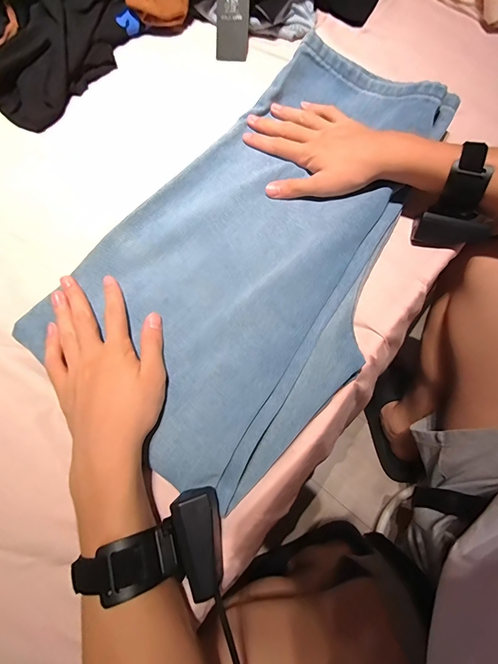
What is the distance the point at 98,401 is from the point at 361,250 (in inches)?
11.34

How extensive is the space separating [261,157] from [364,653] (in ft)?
1.763

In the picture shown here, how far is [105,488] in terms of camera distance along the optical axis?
26.4cm

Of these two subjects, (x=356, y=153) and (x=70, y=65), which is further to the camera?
(x=70, y=65)

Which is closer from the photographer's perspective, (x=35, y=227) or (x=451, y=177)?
(x=451, y=177)

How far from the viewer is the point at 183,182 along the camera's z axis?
1.278ft

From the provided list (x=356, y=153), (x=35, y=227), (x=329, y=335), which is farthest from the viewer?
(x=35, y=227)

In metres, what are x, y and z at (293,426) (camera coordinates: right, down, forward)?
(0.039, 0.082, 0.307)

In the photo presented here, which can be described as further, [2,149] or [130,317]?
[2,149]

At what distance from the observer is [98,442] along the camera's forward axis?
11.09 inches

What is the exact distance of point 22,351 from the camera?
1.181 feet

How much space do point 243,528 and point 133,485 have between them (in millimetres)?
97

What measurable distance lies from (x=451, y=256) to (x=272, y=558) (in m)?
0.657

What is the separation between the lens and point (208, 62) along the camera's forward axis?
486mm

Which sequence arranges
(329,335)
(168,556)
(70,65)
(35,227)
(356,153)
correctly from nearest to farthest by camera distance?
(168,556)
(329,335)
(356,153)
(35,227)
(70,65)

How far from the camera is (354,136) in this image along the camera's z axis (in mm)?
362

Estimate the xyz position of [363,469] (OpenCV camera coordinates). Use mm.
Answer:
(252, 300, 764)

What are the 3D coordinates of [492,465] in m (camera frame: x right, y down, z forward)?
(0.314, 0.171, 0.442)

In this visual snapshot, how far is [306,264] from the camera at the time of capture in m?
0.336

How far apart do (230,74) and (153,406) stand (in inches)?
18.29

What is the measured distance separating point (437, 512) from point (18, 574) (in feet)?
1.582

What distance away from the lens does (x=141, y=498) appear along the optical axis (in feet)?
0.903

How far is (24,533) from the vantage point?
1.021ft
